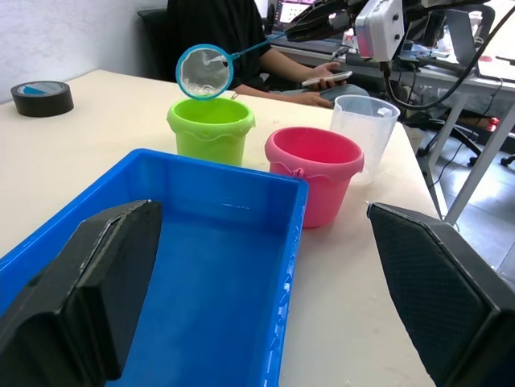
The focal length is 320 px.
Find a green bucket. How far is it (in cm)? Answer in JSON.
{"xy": [212, 128], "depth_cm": 36.1}
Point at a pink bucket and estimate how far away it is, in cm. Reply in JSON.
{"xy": [308, 147], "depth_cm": 41.3}
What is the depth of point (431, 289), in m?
0.07
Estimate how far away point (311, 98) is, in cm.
103.4
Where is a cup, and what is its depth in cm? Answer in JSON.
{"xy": [365, 120], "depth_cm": 39.5}
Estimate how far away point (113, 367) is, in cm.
6.6
